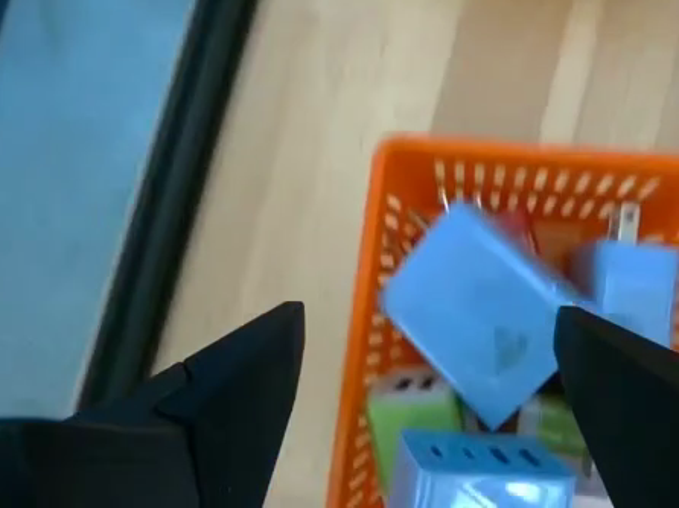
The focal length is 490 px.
**Question:** Distance and direction, both horizontal and vertical, from the gripper's aim to the blue charger block at (466,470), in meters?
**Answer:** 0.012 metres to the right and 0.044 metres down

**Question:** How far is the light blue block at (623,273) from my fingertips, in meters?
**Answer:** approximately 0.081 metres

**Question:** Are my finger tips less than 0.05 metres off from the orange bin at (565,186)?
**Answer:** nope

